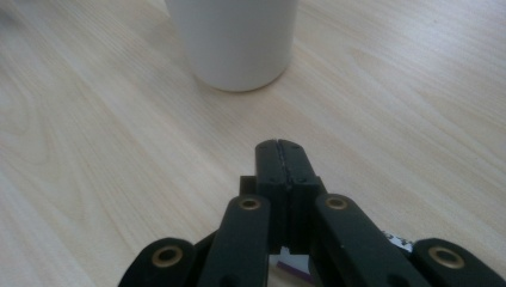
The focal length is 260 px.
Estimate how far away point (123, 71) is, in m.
0.179
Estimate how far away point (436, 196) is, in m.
0.133
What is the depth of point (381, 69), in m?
0.171
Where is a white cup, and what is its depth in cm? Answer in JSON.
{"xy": [234, 32], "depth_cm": 12.1}
